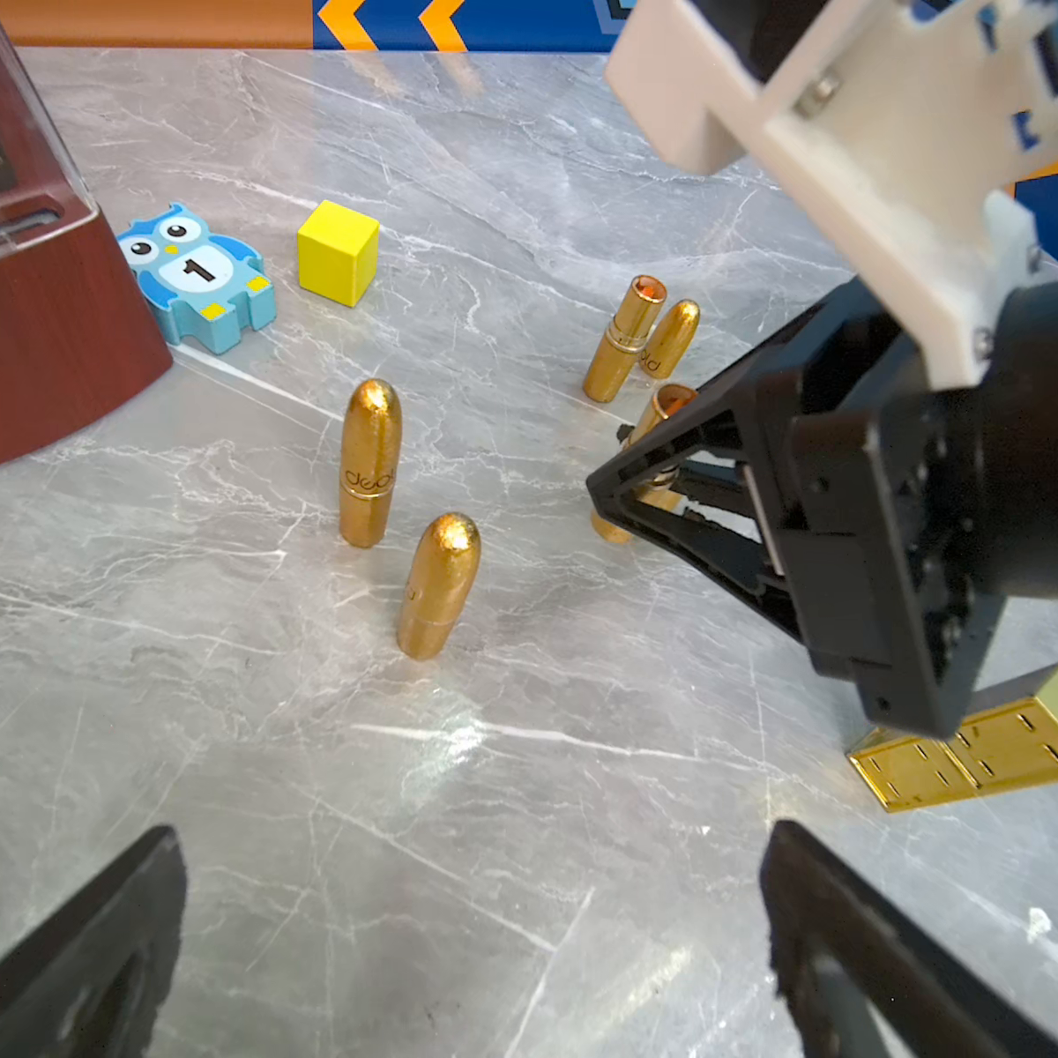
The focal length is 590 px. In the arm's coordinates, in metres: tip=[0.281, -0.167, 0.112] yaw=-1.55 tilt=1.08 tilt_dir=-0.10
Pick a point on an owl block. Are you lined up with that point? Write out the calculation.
Owl block: at (195, 273)
Where the gripper would land if it went straight down: (404, 898)
Offset right in the image ≈ -0.109 m
Offset up in the image ≈ 0.218 m
Image right, in the arm's axes = (cos(yaw), sin(yaw)) = (cos(-1.55), sin(-1.55)) = (0.021, -1.000)
Image up, in the arm's axes = (-sin(yaw), cos(yaw)) = (1.000, 0.021)
Move = offset right × image right + offset up × image up = -0.109 × (0.021, -1.000) + 0.218 × (1.000, 0.021) = (0.216, 0.114) m
Goal = tip + move = (0.281, -0.167) + (0.216, 0.114) = (0.497, -0.053) m
Distance to move = √(0.216² + 0.114²) = 0.244 m
Lined up (within 0.02 m)? 0.244 ≥ 0.02, so no
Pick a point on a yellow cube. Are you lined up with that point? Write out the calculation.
Yellow cube: at (337, 253)
Where the gripper would land if it went straight down: (404, 898)
Offset right in the image ≈ -0.051 m
Offset up in the image ≈ 0.237 m
Image right, in the arm's axes = (cos(yaw), sin(yaw)) = (cos(-1.55), sin(-1.55)) = (0.021, -1.000)
Image up, in the arm's axes = (-sin(yaw), cos(yaw)) = (1.000, 0.021)
Move = offset right × image right + offset up × image up = -0.051 × (0.021, -1.000) + 0.237 × (1.000, 0.021) = (0.236, 0.056) m
Goal = tip + move = (0.281, -0.167) + (0.236, 0.056) = (0.517, -0.111) m
Distance to move = √(0.236² + 0.056²) = 0.243 m
Lined up (within 0.02 m)? 0.243 ≥ 0.02, so no
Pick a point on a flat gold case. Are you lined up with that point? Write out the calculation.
Flat gold case: at (990, 741)
Where the gripper would land if it went straight down: (404, 898)
Offset right in the image ≈ 0.173 m
Offset up in the image ≈ 0.037 m
Image right, in the arm's axes = (cos(yaw), sin(yaw)) = (cos(-1.55), sin(-1.55)) = (0.021, -1.000)
Image up, in the arm's axes = (-sin(yaw), cos(yaw)) = (1.000, 0.021)
Move = offset right × image right + offset up × image up = 0.173 × (0.021, -1.000) + 0.037 × (1.000, 0.021) = (0.041, -0.172) m
Goal = tip + move = (0.281, -0.167) + (0.041, -0.172) = (0.322, -0.339) m
Distance to move = √(0.041² + (-0.172)²) = 0.177 m
Lined up (within 0.02 m)? 0.177 ≥ 0.02, so no
